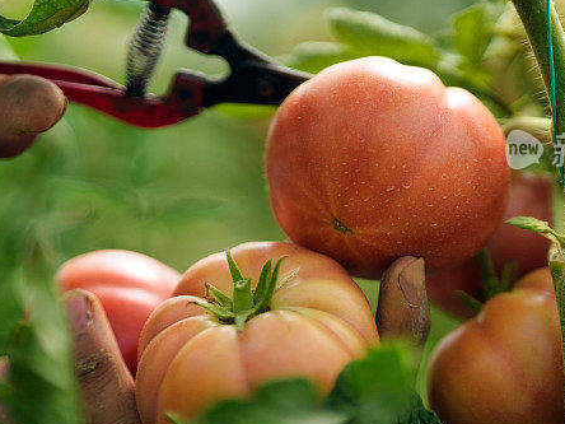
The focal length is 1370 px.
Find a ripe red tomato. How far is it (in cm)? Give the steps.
Position in the image: (387, 167)
Endpoints: (267, 144), (507, 190)
Apparent span = sqrt((507 - 267)**2 + (190 - 144)**2) = 244 px
True span ~ 8.2 cm
Depth = focal length * true span / apparent span = 1370 * 8.2 / 244 = 46.0 cm
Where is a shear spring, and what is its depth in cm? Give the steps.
Position in the image: (145, 47)
Endpoints: (132, 94), (158, 4)
Apparent span = sqrt((158 - 132)**2 + (94 - 4)**2) = 94 px
True span ~ 3.6 cm
Depth = focal length * true span / apparent span = 1370 * 3.6 / 94 = 52.5 cm
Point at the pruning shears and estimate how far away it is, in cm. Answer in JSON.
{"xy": [141, 57], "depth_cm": 53.1}
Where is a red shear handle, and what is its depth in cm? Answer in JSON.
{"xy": [60, 75], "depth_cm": 56.5}
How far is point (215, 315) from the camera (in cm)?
43.6
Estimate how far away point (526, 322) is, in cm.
47.4
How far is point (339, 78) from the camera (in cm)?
46.7
